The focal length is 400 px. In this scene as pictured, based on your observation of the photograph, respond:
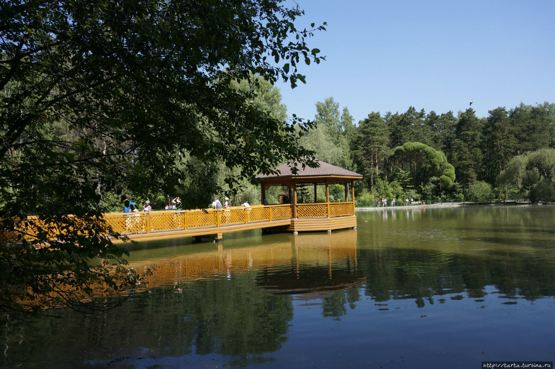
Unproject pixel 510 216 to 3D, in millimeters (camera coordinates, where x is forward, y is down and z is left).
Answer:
(27734, 2199, -16053)

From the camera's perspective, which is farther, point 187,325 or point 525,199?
point 525,199

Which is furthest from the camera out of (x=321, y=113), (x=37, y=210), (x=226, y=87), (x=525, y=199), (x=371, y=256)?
(x=321, y=113)

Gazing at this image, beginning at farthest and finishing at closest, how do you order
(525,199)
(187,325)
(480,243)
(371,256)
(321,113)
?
(321,113) → (525,199) → (480,243) → (371,256) → (187,325)

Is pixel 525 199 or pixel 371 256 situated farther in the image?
pixel 525 199

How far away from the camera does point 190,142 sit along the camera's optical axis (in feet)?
13.1

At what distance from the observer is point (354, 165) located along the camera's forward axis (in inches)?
2393

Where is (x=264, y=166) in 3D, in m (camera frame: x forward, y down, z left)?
(4.96, -0.22, 0.16)

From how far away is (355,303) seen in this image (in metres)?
6.99

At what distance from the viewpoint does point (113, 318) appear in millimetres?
6457

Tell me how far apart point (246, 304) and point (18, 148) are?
170 inches

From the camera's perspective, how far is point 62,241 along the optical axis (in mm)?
3838

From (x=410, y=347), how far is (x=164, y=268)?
25.0 ft

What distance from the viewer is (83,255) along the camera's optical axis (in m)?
3.50

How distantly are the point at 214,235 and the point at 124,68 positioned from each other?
14.3 m

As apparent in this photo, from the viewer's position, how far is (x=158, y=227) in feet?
49.5

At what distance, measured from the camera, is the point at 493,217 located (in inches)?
1067

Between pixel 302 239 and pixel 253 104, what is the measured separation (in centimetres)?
1326

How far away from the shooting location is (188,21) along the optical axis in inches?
176

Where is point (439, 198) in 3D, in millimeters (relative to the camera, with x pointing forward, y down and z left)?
(57500, 2016, -23170)

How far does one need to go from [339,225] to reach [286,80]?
16.9 m

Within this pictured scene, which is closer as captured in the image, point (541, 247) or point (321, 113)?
point (541, 247)

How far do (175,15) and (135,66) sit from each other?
103 cm
